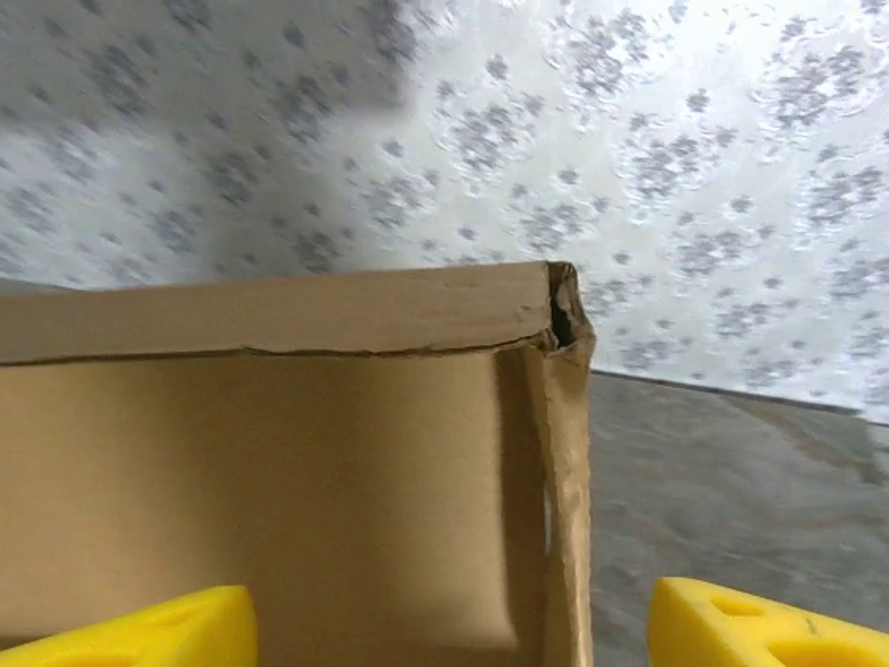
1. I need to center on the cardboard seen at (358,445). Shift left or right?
Left
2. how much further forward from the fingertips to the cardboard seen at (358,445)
3.0 in
